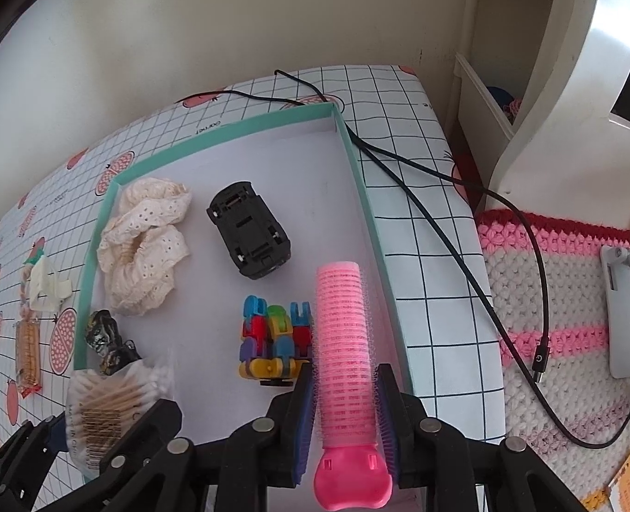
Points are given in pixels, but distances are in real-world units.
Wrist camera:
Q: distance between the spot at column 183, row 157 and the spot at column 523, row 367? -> 0.32 metres.
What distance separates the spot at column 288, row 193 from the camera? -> 0.21 metres.
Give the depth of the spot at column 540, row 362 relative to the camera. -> 0.13 metres.
